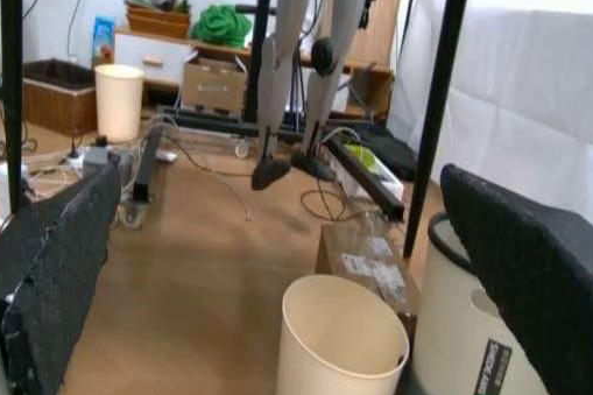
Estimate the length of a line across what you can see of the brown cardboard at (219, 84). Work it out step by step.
Real span ≈ 35.1 cm
Endpoints: (183, 80), (245, 88)
Span in pixels = √((245 − 183)² + (88 − 80)²) = 63 px
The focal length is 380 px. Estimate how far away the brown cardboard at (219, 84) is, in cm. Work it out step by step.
Depth = focal length × real span / span in pixels = 380 × 35.1 / 63 = 211.7 cm
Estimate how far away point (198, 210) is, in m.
1.514
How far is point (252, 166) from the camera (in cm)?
197.7
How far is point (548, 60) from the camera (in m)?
1.429
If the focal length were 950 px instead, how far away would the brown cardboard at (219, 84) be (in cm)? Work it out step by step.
Depth = focal length × real span / span in pixels = 950 × 35.1 / 63 = 529.3 cm
